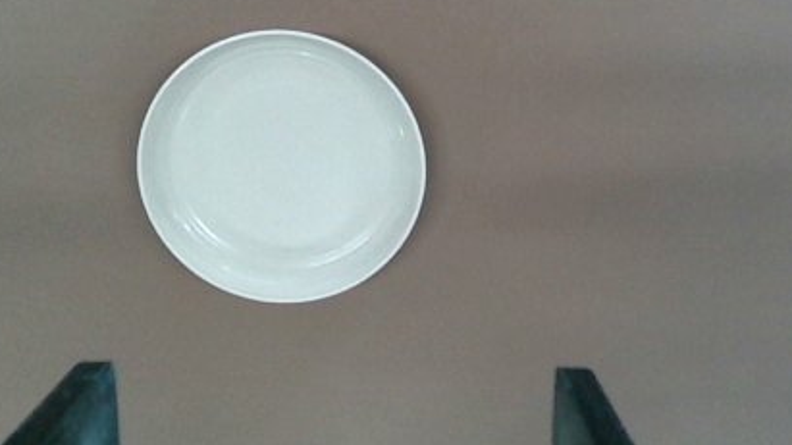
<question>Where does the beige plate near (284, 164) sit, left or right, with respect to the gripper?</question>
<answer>I'd say left.</answer>
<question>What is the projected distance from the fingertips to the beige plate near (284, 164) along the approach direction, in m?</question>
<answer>Still 0.37m.</answer>
